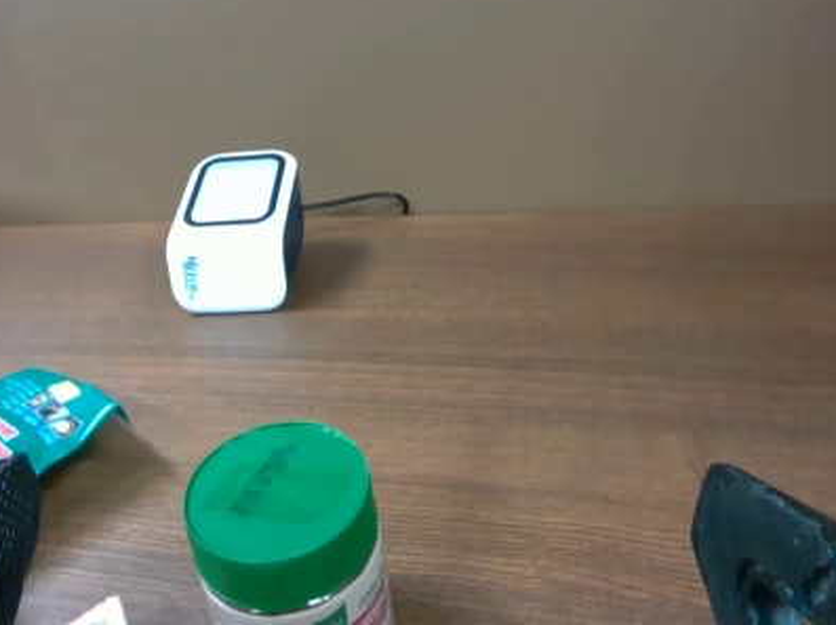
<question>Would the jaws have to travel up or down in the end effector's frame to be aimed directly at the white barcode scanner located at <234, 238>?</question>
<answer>Down</answer>
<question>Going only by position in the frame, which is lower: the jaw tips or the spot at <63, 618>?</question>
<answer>The spot at <63, 618></answer>
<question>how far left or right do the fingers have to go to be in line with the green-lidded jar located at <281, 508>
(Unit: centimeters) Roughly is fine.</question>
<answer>Left: 3 centimeters</answer>
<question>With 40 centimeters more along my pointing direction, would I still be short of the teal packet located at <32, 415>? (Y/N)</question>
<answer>N</answer>
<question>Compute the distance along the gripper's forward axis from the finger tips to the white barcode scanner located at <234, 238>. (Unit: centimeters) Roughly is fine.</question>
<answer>38 centimeters</answer>
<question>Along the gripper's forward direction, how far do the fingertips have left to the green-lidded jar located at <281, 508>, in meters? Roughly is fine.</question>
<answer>0.10 meters</answer>
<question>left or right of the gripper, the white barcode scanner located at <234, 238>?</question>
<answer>Left</answer>
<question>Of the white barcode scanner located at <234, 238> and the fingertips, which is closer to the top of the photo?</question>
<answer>The white barcode scanner located at <234, 238></answer>
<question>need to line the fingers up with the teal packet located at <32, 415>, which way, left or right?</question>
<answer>Left</answer>
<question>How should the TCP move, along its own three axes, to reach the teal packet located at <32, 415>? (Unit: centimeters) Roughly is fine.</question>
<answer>Left: 18 centimeters, down: 17 centimeters, forward: 22 centimeters</answer>
